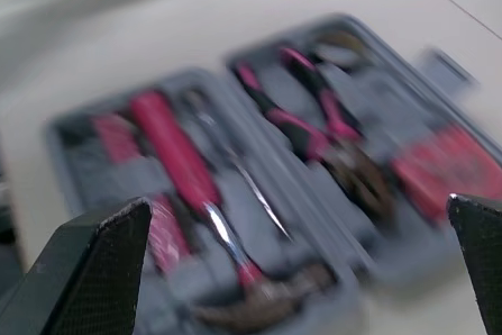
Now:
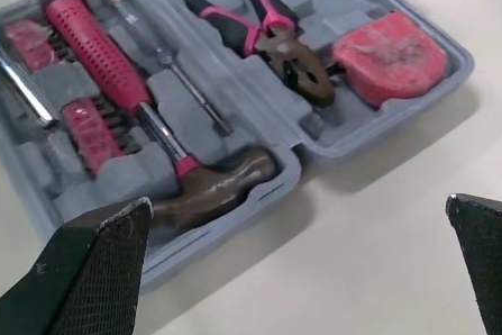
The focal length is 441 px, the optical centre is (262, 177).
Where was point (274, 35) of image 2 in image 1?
[338, 143]
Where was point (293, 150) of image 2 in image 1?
[351, 265]
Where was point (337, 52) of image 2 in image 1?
[397, 165]
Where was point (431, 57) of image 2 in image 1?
[490, 176]
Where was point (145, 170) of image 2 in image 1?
[210, 272]
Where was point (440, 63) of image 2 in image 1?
[499, 183]
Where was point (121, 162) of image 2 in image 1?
[188, 262]
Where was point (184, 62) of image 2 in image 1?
[252, 165]
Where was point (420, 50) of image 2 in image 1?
[478, 167]
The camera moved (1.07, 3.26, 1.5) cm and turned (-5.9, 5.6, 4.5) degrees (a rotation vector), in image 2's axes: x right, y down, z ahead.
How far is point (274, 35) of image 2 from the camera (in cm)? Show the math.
In image 1: (338, 143)
Lens distortion: small
Without the rotation = (338, 143) rotated by (5.9, -5.6, -4.5) degrees = (290, 93)
Parallax in y = 93 - 35 = 58 px
Pixels from centre = 93 - 177 = -84 px
Depth = (focal length × move down - pixels from centre × move ahead) / parallax = (441 × 3.26 - (-84) × 1.5) / 58 = (1437.66 - (-126)) / 58 = 1563.66 / 58 = 27.0 cm
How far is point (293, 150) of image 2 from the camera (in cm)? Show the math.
In image 1: (351, 265)
Lens distortion: small
Without the rotation = (351, 265) rotated by (5.9, -5.6, -4.5) degrees = (311, 212)
Parallax in y = 212 - 150 = 62 px
Pixels from centre = 212 - 177 = 35 px
Depth = (focal length × move down - pixels from centre × move ahead) / parallax = (441 × 3.26 - 35 × 1.5) / 62 = (1437.66 - 52.5) / 62 = 1385.16 / 62 = 22.3 cm
